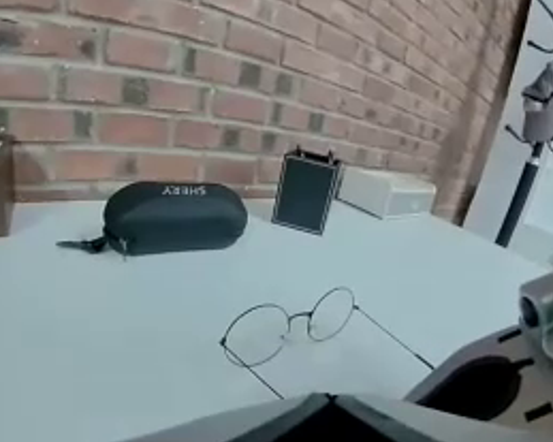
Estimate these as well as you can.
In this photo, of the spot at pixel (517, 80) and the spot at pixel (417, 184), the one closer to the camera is the spot at pixel (417, 184).
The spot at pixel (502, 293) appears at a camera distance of 42.2 centimetres.
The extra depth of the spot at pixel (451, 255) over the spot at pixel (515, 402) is 43.4 centimetres.
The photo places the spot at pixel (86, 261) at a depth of 32.1 centimetres.
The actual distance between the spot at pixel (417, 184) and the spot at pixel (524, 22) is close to 116.9 centimetres.
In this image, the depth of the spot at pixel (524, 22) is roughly 108.5 centimetres.
